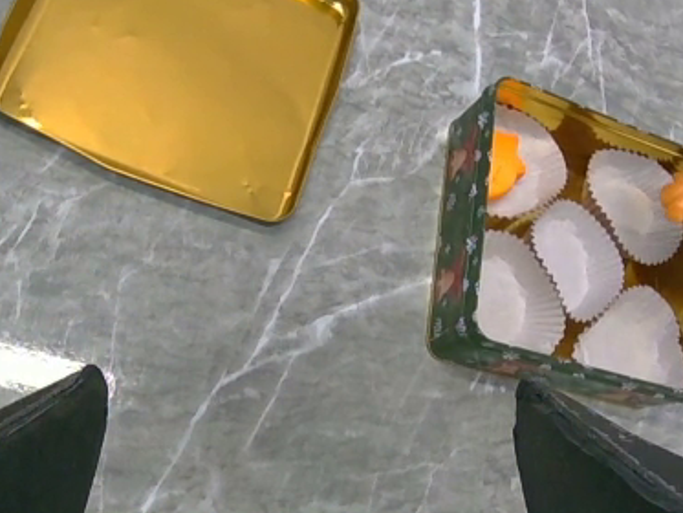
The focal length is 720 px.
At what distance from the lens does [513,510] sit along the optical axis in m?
0.413

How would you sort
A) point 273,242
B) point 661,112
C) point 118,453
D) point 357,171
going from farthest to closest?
point 661,112 > point 357,171 > point 273,242 > point 118,453

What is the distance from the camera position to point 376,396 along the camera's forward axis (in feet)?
1.326

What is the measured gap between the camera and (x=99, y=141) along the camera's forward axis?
391 millimetres

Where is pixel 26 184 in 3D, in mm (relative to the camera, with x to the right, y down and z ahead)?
(-163, -37, 371)

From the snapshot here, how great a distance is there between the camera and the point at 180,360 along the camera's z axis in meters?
0.371

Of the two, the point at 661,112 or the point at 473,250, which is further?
the point at 661,112

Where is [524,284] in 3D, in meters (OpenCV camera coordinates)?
(0.110, 0.017, 0.431)

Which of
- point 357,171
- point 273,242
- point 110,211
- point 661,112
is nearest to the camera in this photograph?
point 110,211

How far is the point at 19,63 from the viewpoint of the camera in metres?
0.389

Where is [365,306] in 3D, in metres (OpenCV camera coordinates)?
(0.014, 0.030, 0.420)

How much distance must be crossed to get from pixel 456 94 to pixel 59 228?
0.273 metres

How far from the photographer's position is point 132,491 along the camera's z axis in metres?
0.343

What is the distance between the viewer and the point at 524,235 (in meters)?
0.439

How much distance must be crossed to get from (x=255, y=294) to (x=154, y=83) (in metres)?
0.134

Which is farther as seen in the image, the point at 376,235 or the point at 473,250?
the point at 376,235

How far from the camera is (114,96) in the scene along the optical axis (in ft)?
1.321

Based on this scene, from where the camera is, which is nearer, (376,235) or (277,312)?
(277,312)

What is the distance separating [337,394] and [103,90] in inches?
8.38

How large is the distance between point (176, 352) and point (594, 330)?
249mm

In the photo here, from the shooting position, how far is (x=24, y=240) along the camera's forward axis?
0.362 meters

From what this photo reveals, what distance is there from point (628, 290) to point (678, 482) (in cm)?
39.2

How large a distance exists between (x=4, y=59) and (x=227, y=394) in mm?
214
